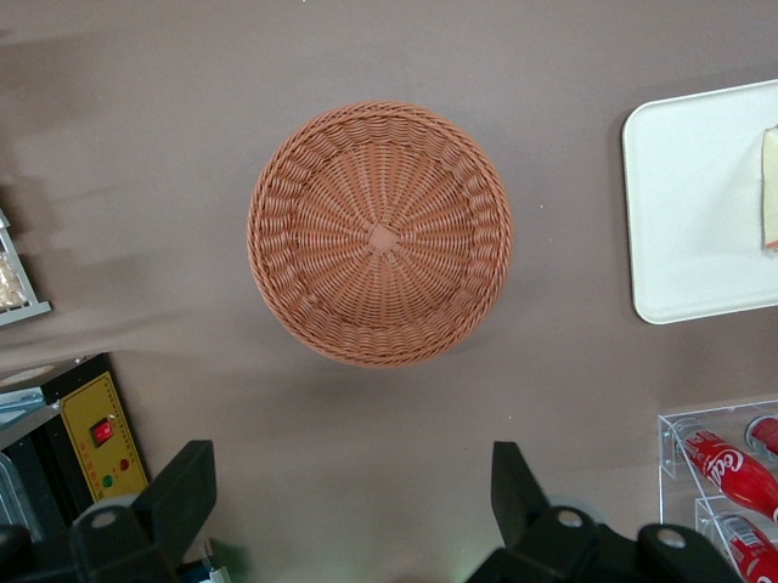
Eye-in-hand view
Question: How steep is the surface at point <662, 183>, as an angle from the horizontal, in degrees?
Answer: 1

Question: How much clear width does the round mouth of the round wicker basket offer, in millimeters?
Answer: 273

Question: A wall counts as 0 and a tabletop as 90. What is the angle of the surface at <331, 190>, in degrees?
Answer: 88

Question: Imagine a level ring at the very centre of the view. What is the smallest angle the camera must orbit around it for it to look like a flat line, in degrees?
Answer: 79

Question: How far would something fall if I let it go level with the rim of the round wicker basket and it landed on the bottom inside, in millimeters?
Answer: 45

